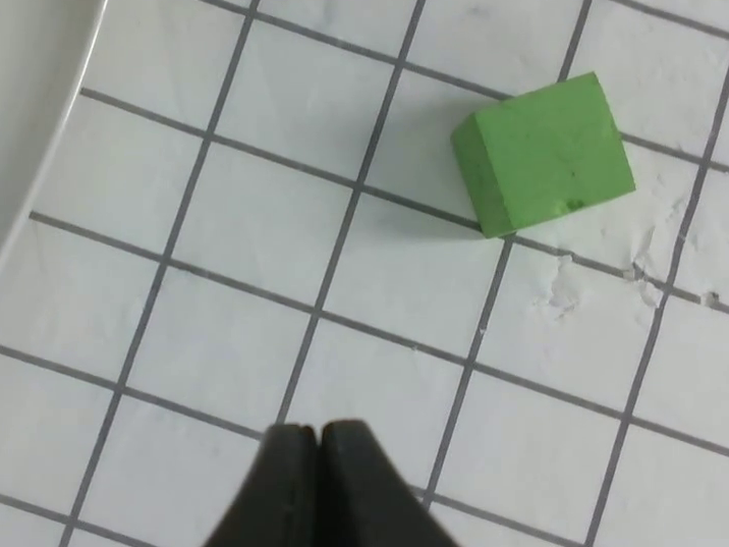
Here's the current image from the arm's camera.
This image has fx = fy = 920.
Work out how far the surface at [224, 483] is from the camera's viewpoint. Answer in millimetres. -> Depth: 274 mm.
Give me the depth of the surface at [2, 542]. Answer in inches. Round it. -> Maybe 10 in.
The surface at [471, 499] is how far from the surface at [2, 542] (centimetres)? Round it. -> The distance is about 14 cm.
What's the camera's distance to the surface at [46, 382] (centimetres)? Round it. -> 27 cm, roughly.
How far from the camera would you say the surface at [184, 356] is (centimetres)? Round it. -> Somewhere near 28 cm.
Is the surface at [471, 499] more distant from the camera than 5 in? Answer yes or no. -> yes
